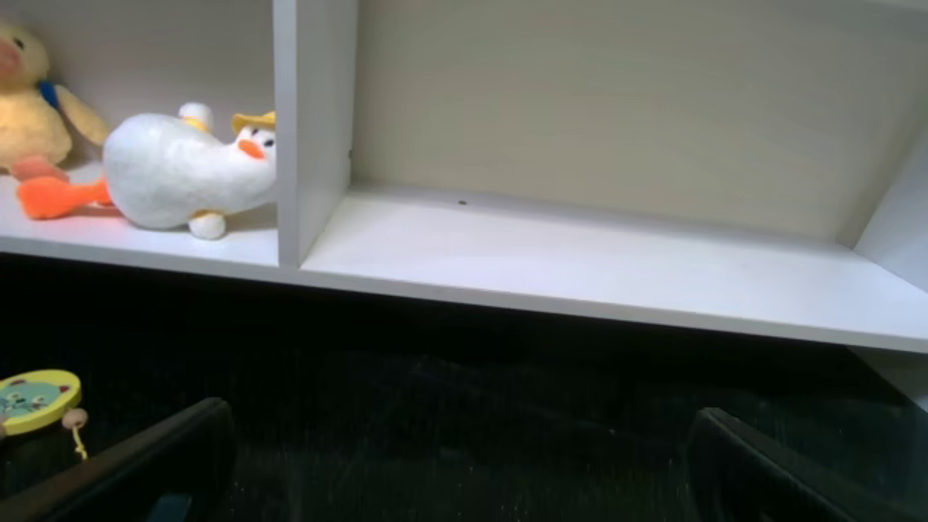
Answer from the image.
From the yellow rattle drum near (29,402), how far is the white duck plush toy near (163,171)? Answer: 15.6 centimetres
